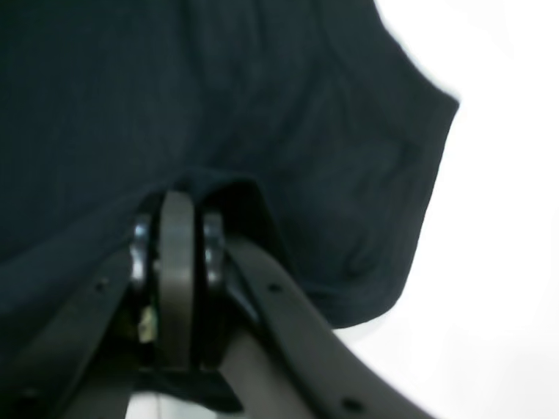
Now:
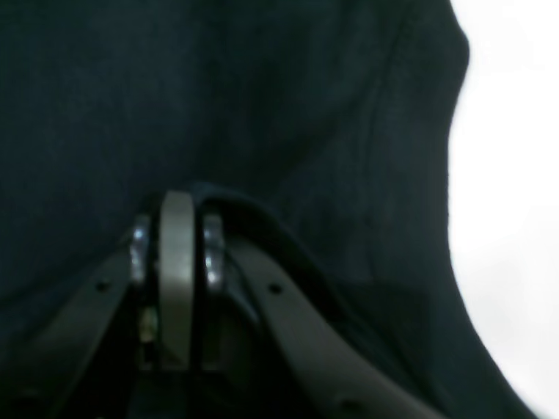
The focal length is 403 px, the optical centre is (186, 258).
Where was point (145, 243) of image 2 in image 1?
on the gripper
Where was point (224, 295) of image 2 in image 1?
on the gripper
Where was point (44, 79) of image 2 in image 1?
out of view
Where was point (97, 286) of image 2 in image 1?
on the gripper
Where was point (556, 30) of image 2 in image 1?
out of view
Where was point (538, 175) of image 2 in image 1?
out of view
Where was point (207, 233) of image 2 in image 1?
on the gripper
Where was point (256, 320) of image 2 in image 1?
on the gripper
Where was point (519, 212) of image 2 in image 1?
out of view
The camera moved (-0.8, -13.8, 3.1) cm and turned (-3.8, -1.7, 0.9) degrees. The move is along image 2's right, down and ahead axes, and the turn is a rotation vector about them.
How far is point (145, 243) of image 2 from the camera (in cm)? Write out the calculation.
Match in image 1: it moves with the camera, so can't triangulate
Estimated depth ~ 9.8 cm
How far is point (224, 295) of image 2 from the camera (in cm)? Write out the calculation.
Match in image 1: it moves with the camera, so can't triangulate
Estimated depth ~ 8.8 cm
